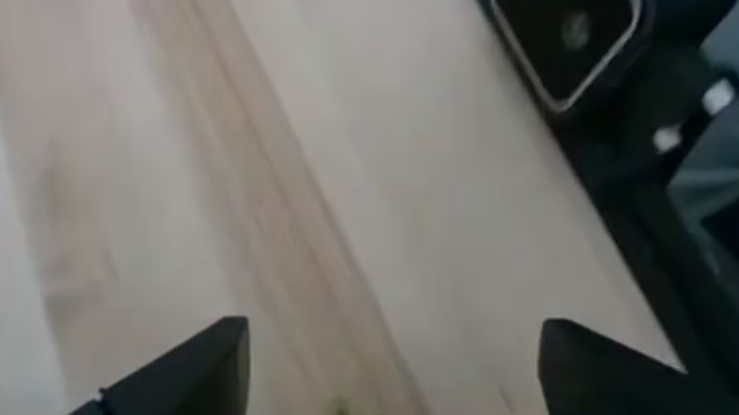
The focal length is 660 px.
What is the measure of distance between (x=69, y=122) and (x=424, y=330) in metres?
0.109

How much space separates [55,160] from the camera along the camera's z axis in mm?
169

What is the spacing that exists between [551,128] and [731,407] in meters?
0.123

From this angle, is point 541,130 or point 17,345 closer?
point 17,345

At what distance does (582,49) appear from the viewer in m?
0.160

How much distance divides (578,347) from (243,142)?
112 mm

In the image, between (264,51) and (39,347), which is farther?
(264,51)

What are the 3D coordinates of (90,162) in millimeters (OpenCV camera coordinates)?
(-74, -12, 170)

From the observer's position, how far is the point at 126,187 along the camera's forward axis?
0.169 meters

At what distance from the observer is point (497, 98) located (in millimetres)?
190

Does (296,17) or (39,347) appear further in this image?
(296,17)

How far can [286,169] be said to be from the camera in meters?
0.175

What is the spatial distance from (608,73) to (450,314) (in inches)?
2.69

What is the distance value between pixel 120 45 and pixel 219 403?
0.437 ft

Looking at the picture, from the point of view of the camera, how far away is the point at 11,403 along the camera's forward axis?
14.6cm

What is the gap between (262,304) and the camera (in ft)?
0.529

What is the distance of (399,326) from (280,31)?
0.301ft

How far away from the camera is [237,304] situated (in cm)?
16.1

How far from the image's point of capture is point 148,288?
0.524 ft

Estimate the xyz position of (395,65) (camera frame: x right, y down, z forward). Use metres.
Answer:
(0.007, -0.041, 0.191)

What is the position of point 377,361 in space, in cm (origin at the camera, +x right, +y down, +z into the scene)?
(0.2, 3.8, 15.9)
